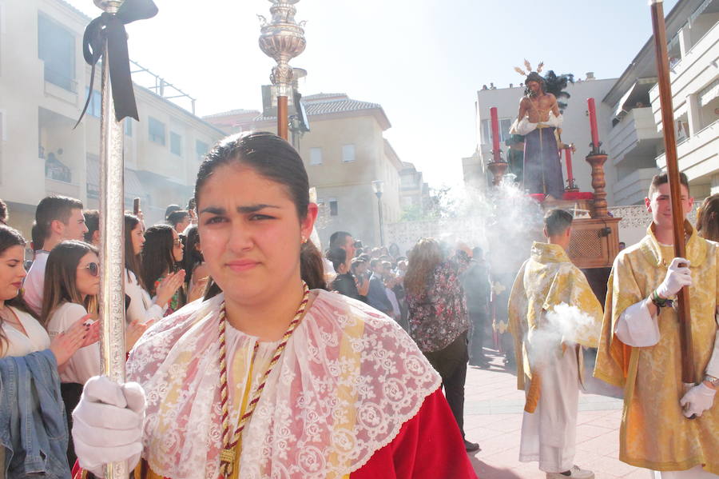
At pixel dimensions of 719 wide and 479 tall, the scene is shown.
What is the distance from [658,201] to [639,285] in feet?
1.76

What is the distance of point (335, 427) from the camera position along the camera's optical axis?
1.57m

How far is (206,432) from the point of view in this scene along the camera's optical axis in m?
1.59

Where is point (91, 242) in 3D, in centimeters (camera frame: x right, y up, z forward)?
(-224, -3, 498)

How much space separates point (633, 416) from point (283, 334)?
2781 millimetres

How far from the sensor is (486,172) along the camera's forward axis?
27656mm

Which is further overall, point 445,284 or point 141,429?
point 445,284

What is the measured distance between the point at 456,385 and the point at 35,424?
3611 mm

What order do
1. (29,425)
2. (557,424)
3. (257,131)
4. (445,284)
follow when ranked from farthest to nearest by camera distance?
(445,284)
(557,424)
(29,425)
(257,131)

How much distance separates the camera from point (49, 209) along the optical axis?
14.6 ft

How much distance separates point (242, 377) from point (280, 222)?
0.45 m

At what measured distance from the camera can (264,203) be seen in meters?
1.66

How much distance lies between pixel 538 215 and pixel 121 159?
6.30m

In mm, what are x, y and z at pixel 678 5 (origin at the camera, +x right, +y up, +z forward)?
(11419, 8346, 21359)

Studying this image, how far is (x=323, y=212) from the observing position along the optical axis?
26.4 meters

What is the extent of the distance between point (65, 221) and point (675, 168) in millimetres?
4142

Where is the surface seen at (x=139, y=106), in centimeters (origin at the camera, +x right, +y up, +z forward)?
(-925, 557, 2509)

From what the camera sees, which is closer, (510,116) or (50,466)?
(50,466)

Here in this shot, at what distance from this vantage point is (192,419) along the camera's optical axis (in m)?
1.61

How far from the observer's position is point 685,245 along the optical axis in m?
3.44

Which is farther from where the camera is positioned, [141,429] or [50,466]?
[50,466]

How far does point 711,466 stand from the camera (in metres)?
3.33

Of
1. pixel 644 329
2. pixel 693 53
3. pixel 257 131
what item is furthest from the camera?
pixel 693 53
